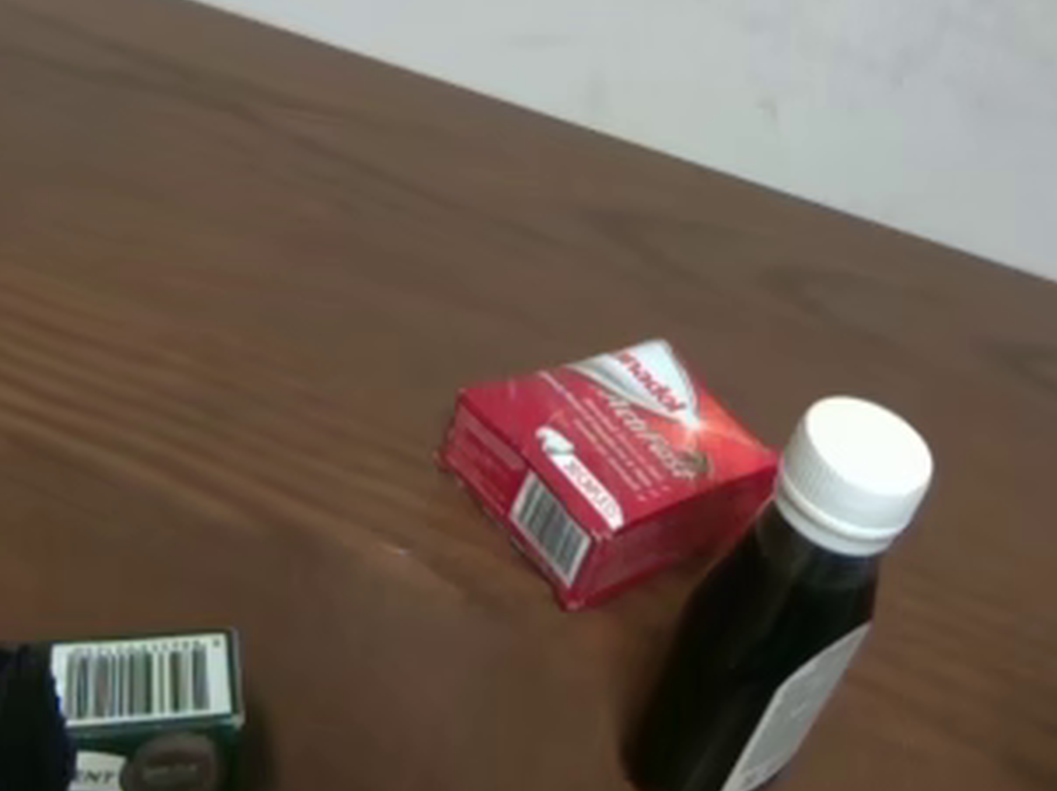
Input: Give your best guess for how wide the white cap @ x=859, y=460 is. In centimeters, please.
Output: roughly 3.0 centimeters
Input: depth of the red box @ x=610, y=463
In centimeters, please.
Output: 33.4 centimeters or so.
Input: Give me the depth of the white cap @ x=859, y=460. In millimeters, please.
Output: Approximately 243 millimeters.
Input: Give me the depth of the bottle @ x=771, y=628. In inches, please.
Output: I'd estimate 10.1 inches.
